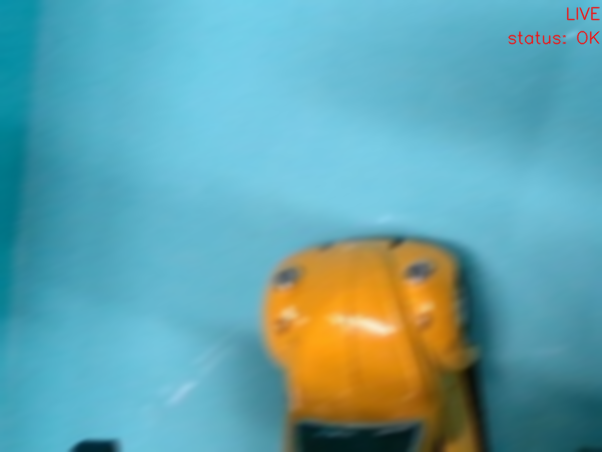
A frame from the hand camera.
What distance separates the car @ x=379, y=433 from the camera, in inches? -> I'd say 6.6 inches.
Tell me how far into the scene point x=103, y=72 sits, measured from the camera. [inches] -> It's about 7.9 inches away.
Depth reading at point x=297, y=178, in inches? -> It's 7.5 inches away.
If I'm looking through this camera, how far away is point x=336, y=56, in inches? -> It's roughly 7.0 inches from the lens.
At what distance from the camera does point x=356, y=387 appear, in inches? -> 6.7 inches, roughly.
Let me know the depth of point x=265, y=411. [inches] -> I'd say 8.6 inches.
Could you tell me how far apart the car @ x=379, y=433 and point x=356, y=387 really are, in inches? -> Best guess: 0.4 inches.
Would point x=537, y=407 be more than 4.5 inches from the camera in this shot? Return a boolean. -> True
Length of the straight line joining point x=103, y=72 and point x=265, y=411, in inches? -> Roughly 3.9 inches in a straight line.
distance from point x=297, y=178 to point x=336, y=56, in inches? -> Around 1.2 inches.
